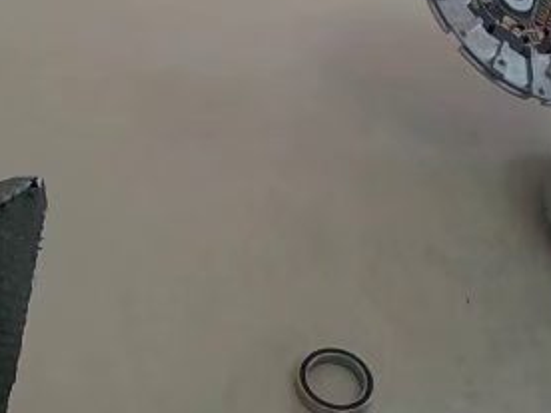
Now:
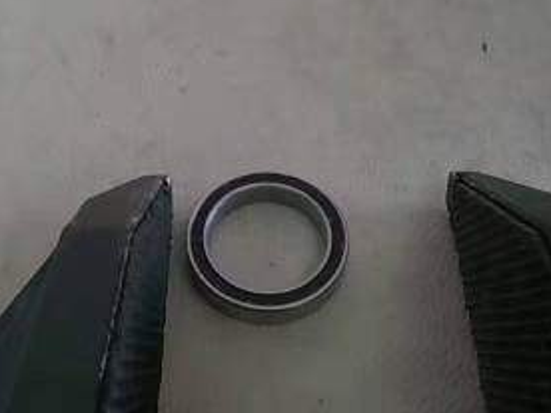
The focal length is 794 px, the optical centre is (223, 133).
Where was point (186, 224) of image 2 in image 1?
[297, 364]
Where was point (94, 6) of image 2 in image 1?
[244, 244]
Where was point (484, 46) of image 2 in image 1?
[456, 299]
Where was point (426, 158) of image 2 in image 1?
[420, 352]
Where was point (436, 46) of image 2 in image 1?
[430, 295]
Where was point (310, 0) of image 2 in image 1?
[363, 259]
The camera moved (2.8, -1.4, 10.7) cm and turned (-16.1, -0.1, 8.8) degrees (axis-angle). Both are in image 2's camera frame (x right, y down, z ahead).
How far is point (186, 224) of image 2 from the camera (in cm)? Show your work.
Same point in image 1: (297, 364)
Lens distortion: small
With the camera's turn undone = (297, 364) rotated by (16.1, 0.1, -8.8) degrees = (312, 122)
Shift in x = 312 − 186 = 126 px
Pixels from centre = 312 − 223 = 89 px
Depth = (focal length × move right − pixels from centre × move ahead) ÷ shift = (794 × 2.8 − 89 × 10.7) ÷ 126 = (2223.2 − 952.3) ÷ 126 = 1270.9 ÷ 126 = 10.1 cm
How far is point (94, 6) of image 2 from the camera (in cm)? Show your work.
Same point in image 1: (244, 244)
Lens distortion: small
With the camera's turn undone = (244, 244) rotated by (16.1, 0.1, -8.8) degrees = (245, 16)
Shift in x = 245 − 94 = 151 px
Pixels from centre = 245 − 223 = 22 px
Depth = (focal length × move right − pixels from centre × move ahead) ÷ shift = (794 × 2.8 − 22 × 10.7) ÷ 151 = (2223.2 − 235.4) ÷ 151 = 1987.8 ÷ 151 = 13.2 cm
